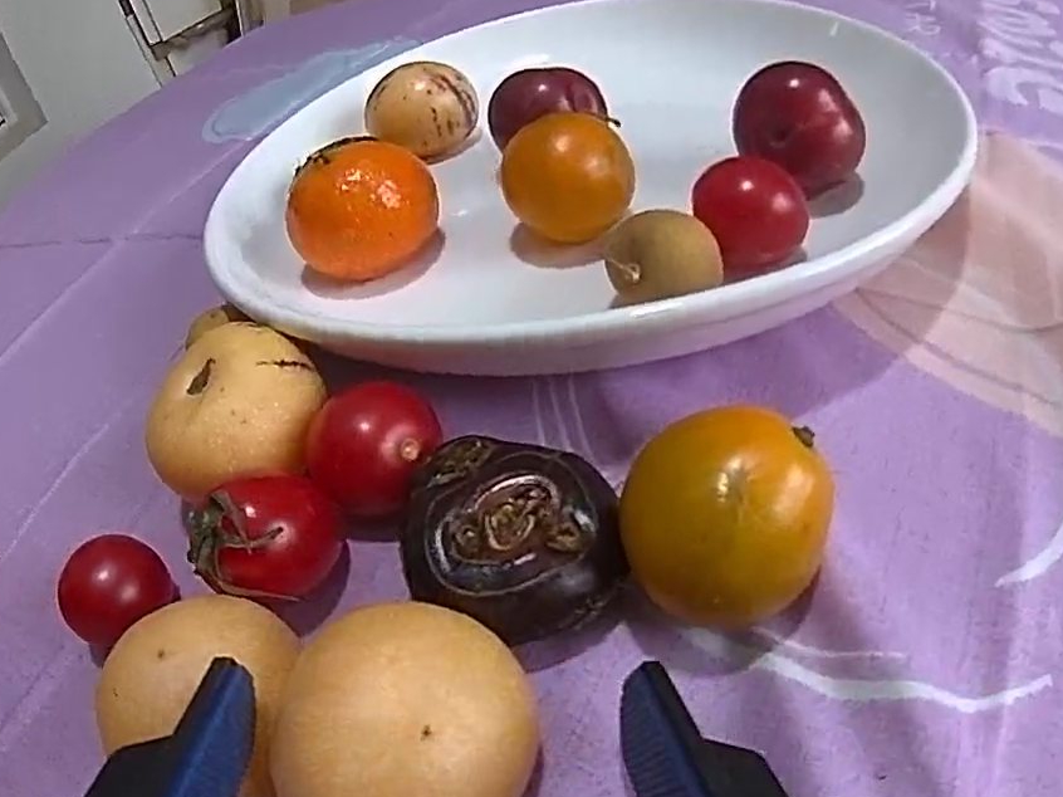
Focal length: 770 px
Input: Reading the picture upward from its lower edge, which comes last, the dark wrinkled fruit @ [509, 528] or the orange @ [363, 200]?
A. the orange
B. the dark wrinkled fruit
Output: A
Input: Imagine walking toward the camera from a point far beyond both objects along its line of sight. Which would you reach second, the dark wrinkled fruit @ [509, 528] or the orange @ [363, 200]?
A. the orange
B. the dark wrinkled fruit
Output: B
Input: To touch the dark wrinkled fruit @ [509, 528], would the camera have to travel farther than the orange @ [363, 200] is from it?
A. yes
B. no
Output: B
